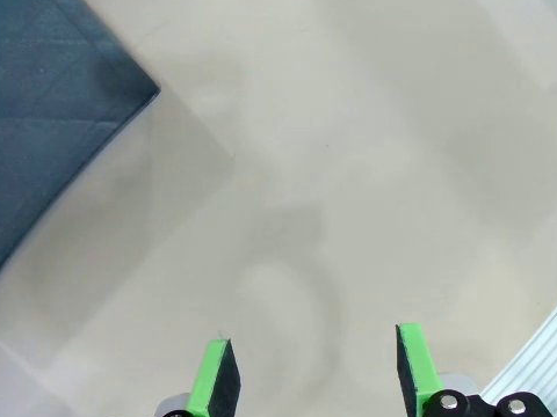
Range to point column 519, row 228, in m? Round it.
0.33 metres.
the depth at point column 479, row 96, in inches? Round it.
12 inches.
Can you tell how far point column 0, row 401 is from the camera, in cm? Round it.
27 centimetres.
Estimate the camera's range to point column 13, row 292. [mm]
256 millimetres.
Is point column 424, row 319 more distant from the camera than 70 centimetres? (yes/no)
No.
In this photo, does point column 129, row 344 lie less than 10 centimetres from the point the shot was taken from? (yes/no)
No.
